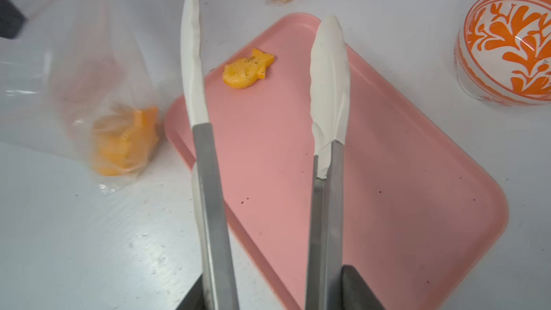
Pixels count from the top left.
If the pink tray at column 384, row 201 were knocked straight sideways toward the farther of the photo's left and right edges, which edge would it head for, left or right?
Left

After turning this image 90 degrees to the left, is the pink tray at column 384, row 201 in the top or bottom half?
Top

